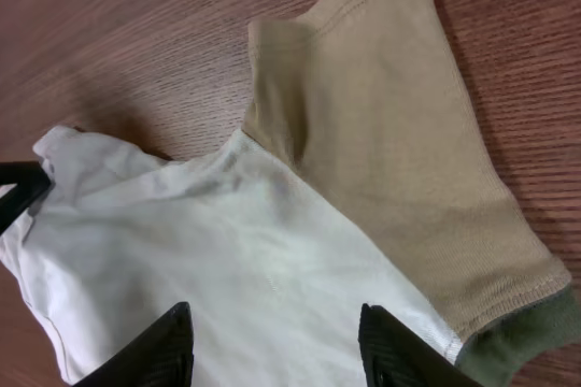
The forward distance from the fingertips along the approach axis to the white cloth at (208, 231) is 8.9 centimeters.
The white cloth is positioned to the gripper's left.
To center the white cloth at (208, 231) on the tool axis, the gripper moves 4.2 centimeters to the left and 2.6 centimeters down.
